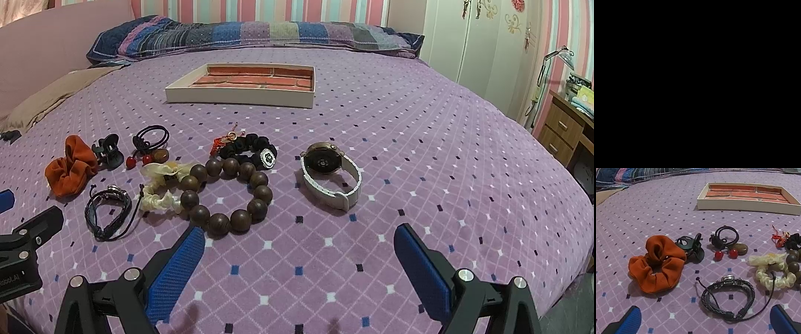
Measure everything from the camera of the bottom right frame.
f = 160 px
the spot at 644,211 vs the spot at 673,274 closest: The spot at 673,274.
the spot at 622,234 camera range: 0.395 meters.
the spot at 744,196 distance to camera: 0.559 meters.
